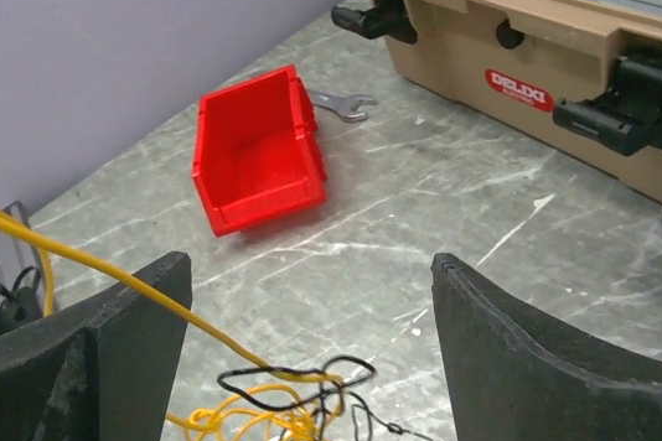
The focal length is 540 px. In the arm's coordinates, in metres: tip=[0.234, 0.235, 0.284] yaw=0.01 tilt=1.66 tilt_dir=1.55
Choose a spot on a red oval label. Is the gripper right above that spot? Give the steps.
Red oval label: at (526, 93)
Spot straight below the gripper: below the picture
Error right in the picture ≈ 0.126 m
Error up in the picture ≈ 0.313 m
Picture right, in the arm's axes = (cos(yaw), sin(yaw)) = (cos(0.01), sin(0.01)) = (1.000, 0.010)
Picture up, in the arm's axes = (-sin(yaw), cos(yaw)) = (-0.010, 1.000)
Move = error right * picture right + error up * picture up = 0.126 * (1.000, 0.010) + 0.313 * (-0.010, 1.000) = (0.123, 0.314) m
Target = tip + move = (0.234, 0.235) + (0.123, 0.314) = (0.357, 0.549) m
Distance to move = sqrt(0.123^2 + 0.314^2) = 0.337 m
Lined up (within 0.02 m)? 0.337 >= 0.02, so no
